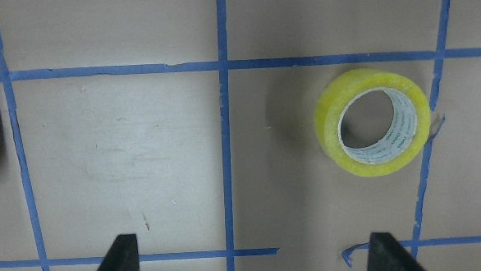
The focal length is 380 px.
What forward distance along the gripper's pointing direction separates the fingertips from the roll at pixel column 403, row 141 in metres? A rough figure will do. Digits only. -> 0.27
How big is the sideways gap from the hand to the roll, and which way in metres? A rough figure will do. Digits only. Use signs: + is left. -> -0.18
